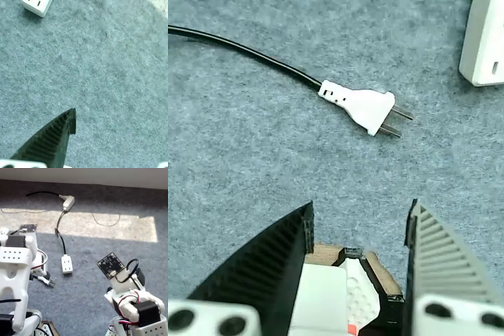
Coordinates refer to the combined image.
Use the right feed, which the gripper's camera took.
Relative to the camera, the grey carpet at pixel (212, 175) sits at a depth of 214 mm.
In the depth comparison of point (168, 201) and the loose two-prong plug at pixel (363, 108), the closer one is the loose two-prong plug at pixel (363, 108).
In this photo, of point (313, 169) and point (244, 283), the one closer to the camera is point (244, 283).
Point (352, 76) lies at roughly 179 mm from the camera.
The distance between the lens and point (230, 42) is 170 mm.
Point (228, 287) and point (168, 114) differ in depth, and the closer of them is point (228, 287).
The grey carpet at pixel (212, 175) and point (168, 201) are 41 mm apart.
